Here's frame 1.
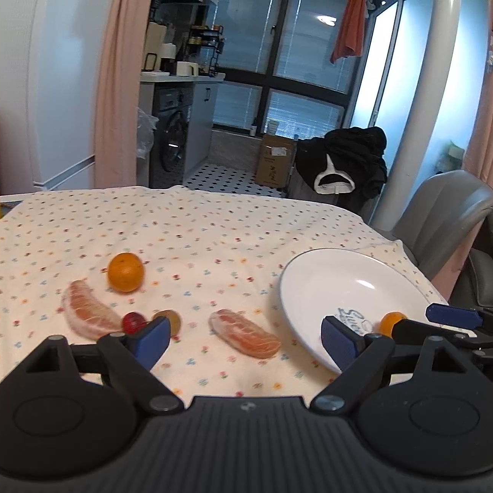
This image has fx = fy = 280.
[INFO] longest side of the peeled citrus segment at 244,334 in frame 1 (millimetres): 73
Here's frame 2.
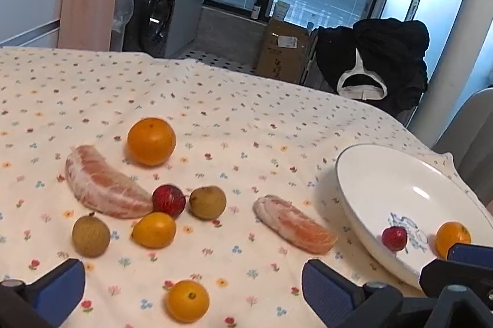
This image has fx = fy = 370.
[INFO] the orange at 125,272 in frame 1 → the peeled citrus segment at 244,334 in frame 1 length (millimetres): 137
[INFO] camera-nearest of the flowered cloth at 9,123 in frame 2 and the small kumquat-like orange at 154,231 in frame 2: small kumquat-like orange
